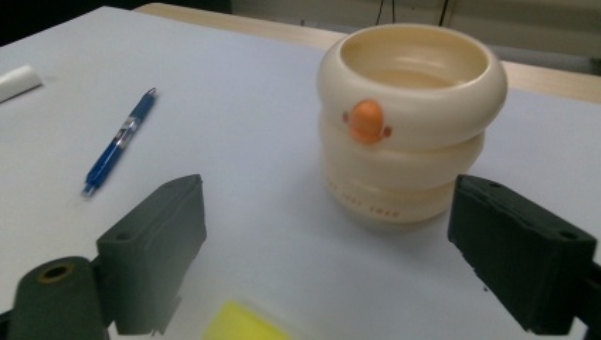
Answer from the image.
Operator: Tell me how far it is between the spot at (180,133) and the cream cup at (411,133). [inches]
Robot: I'd say 8.7 inches.
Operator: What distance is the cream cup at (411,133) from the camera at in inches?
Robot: 5.7 inches from the camera.
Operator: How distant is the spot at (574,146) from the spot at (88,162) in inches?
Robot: Around 16.1 inches, point to point.
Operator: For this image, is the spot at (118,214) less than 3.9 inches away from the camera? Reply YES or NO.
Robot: NO
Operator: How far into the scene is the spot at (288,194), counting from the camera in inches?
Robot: The spot at (288,194) sits about 9.1 inches away.
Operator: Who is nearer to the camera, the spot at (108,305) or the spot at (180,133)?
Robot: The spot at (108,305) is nearer the lens.
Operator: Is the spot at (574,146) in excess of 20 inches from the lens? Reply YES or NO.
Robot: NO
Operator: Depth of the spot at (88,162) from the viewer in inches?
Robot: Close to 10.6 inches.
